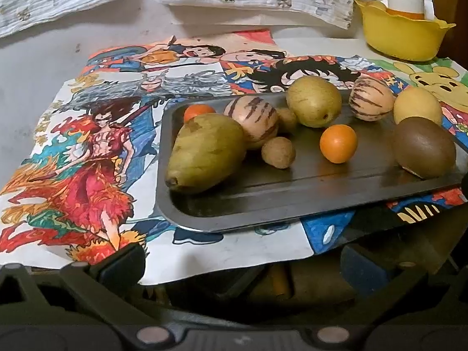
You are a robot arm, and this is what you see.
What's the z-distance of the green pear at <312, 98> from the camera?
29.2 centimeters
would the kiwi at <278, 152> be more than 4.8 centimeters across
no
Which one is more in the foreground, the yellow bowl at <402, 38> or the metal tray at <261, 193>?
the metal tray
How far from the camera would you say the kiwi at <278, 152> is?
25.4 centimeters
